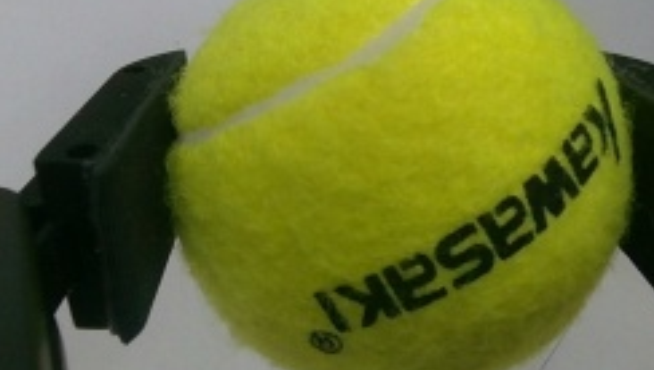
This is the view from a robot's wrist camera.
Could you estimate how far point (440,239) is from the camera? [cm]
The camera is 7.4 cm from point (440,239).
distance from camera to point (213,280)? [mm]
91 mm.
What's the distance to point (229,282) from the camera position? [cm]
Depth: 8.8 cm.
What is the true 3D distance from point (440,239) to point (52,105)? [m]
Looks like 0.214 m.
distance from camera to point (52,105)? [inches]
The camera is 9.5 in from point (52,105).
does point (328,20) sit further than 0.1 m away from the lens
No
